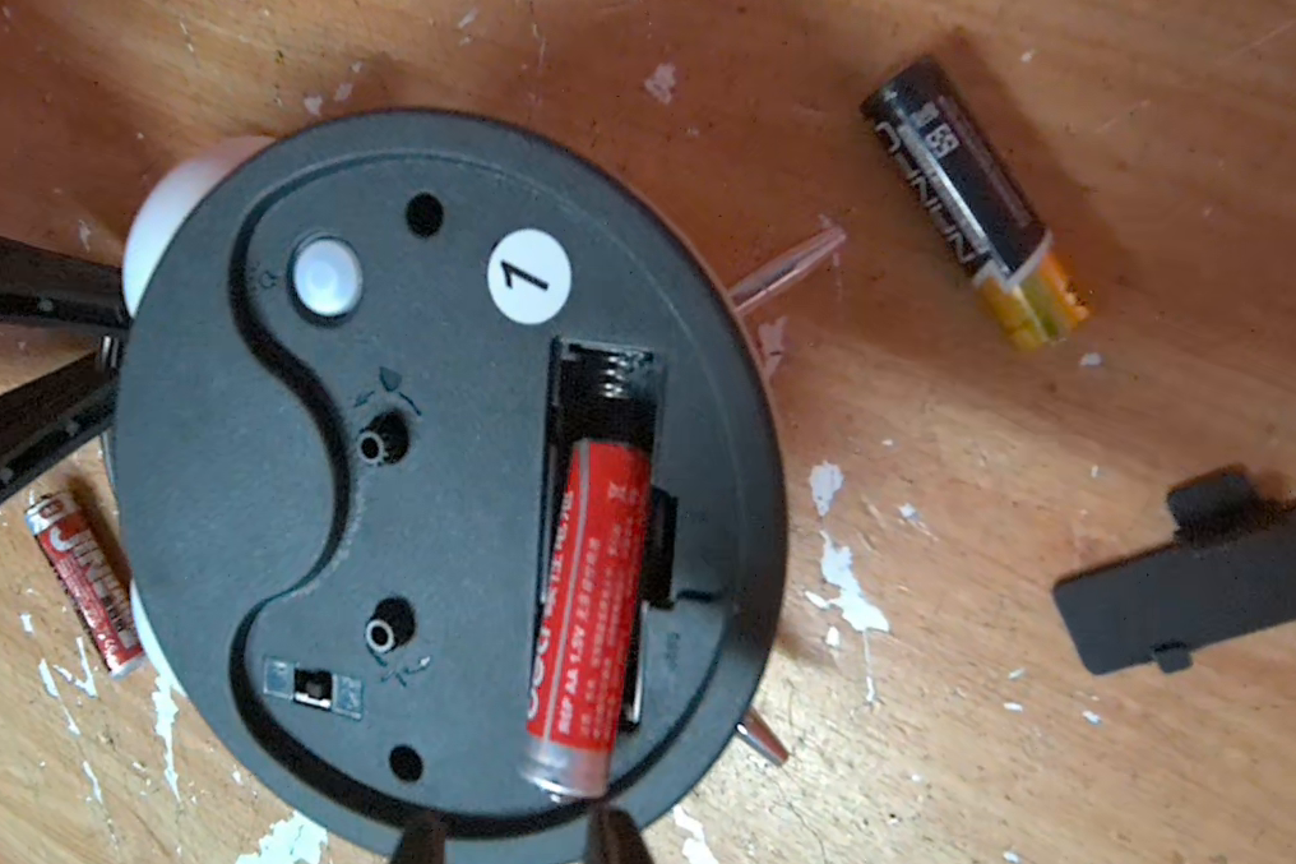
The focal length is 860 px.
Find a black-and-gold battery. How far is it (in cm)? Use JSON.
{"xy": [972, 206], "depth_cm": 14.1}
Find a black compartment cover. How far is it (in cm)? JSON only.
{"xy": [1258, 568], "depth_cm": 14.3}
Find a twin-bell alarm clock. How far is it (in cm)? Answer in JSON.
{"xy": [450, 491], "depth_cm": 13.7}
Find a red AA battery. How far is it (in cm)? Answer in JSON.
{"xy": [588, 596], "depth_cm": 12.1}
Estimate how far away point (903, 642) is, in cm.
16.7
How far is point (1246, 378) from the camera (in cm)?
14.2
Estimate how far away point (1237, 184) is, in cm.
13.9
